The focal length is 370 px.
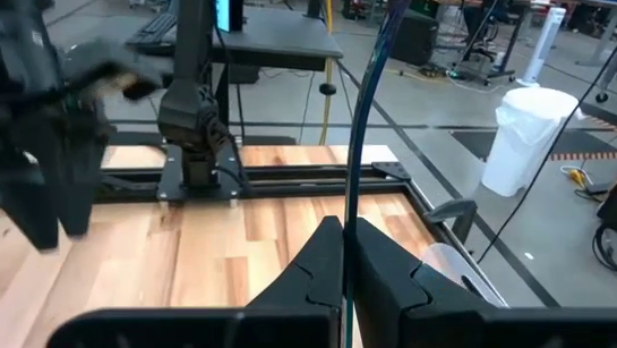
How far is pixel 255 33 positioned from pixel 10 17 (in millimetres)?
842

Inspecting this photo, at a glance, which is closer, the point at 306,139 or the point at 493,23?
the point at 306,139

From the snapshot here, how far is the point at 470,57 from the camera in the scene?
4.56 meters

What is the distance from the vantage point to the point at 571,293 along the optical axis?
161.3 cm

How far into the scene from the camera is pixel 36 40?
243 mm

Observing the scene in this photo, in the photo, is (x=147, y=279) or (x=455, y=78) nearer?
(x=147, y=279)

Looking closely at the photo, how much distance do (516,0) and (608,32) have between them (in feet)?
5.80

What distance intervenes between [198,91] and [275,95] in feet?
9.10

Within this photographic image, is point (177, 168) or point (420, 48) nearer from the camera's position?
point (177, 168)

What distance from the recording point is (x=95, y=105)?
243 mm

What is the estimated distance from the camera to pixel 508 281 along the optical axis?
5.386 ft

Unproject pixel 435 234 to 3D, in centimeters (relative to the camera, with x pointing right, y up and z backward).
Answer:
(20.1, -9.5, -57.8)

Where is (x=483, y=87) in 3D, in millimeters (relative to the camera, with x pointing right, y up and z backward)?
(1959, 960, -4030)

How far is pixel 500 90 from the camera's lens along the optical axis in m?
4.04

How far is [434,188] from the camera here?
2.23m

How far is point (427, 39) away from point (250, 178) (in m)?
4.20

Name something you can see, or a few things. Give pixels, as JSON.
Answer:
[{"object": "slim teal-handled utensil", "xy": [354, 132]}]

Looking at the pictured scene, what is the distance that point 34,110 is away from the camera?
8.96 inches
